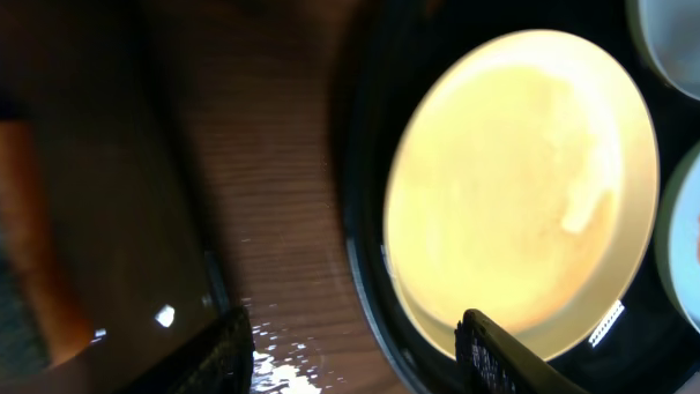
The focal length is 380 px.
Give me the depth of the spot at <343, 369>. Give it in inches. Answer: about 8.0 in
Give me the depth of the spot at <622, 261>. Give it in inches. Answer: about 9.3 in
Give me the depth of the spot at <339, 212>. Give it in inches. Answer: about 7.5 in
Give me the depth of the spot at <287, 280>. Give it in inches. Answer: about 7.4 in
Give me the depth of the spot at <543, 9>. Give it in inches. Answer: about 8.0 in
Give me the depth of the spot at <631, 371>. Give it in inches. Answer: about 11.1 in
